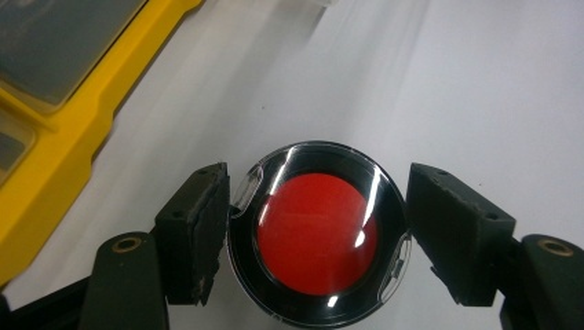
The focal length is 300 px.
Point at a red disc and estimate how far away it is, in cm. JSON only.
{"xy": [317, 234], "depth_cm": 8.7}
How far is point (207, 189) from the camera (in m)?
0.081
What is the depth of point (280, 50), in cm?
19.0
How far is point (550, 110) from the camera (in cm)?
18.5
